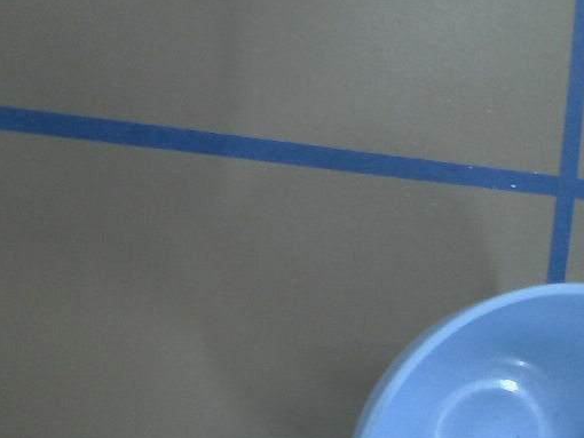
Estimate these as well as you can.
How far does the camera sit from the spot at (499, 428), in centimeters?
~20.1 centimeters
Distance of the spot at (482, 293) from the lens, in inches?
~10.0 inches
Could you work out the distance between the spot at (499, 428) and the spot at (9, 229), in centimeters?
~21.5 centimeters
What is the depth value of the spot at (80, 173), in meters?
~0.230 meters
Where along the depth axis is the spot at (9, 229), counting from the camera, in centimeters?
~22.6 centimeters
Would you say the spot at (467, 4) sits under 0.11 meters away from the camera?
no
